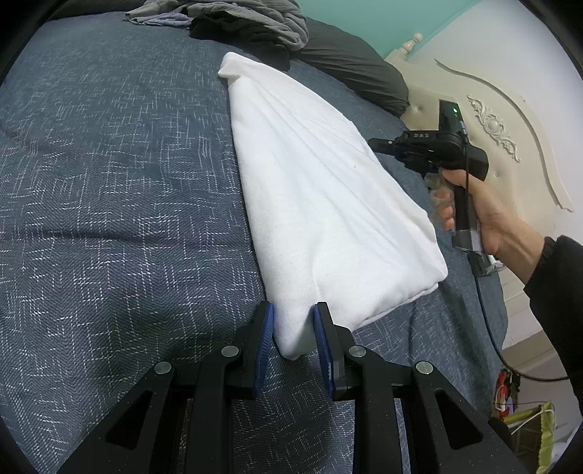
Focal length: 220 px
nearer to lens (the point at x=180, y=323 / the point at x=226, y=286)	the point at x=180, y=323
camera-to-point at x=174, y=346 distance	3 inches
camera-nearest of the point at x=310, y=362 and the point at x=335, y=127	the point at x=310, y=362
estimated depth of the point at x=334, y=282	6 inches
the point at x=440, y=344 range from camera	9 inches
